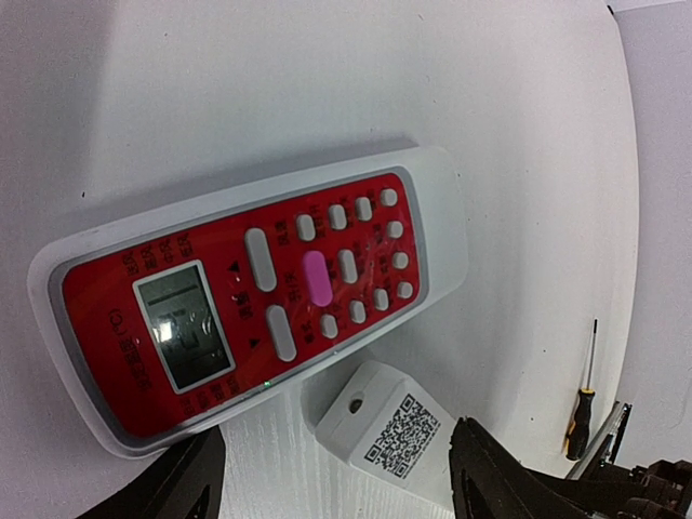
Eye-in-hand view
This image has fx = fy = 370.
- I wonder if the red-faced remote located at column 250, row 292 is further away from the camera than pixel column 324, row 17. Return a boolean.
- False
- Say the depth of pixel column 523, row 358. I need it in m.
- Roughly 0.207 m.
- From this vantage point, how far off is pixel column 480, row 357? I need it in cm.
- Somewhere near 17.3 cm.
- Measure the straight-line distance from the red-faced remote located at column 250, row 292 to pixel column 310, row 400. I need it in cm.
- That's roughly 5.2 cm.
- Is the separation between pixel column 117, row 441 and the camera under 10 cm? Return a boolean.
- True
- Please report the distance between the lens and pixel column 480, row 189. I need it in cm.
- About 16.3 cm.
